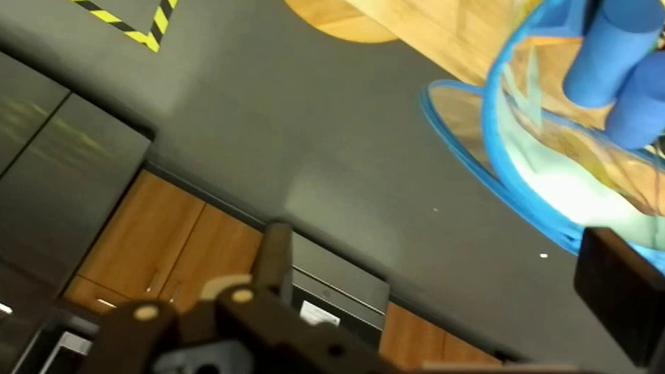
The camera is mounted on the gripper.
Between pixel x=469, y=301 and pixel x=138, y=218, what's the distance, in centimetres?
Around 179.9 cm
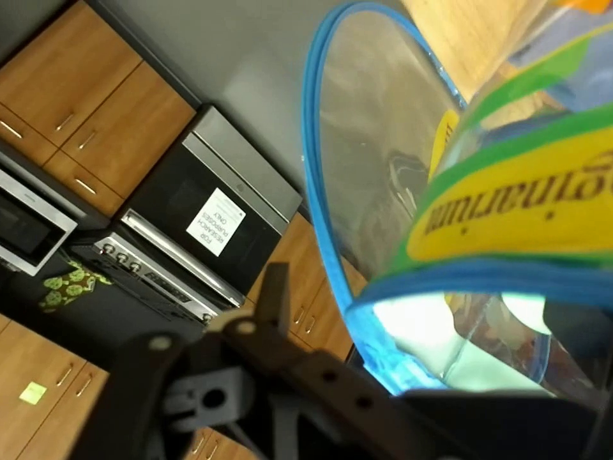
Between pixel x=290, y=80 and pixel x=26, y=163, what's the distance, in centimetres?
Around 116.0 cm
